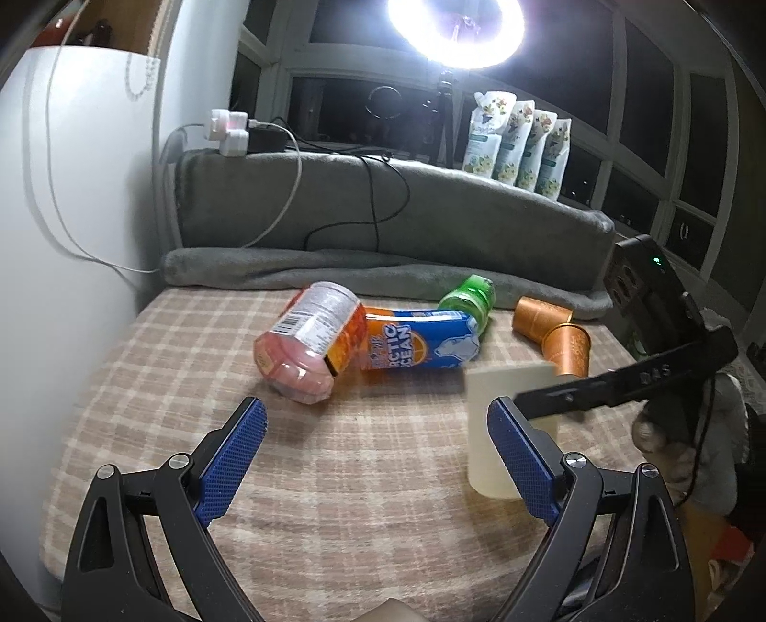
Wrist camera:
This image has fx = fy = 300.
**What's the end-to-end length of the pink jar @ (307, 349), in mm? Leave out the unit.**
114

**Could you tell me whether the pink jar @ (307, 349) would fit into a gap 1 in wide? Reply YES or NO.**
NO

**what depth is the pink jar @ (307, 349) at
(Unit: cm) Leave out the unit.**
21.5

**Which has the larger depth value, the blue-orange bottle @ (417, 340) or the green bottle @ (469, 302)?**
green bottle

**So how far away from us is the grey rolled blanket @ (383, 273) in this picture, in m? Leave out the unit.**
0.423

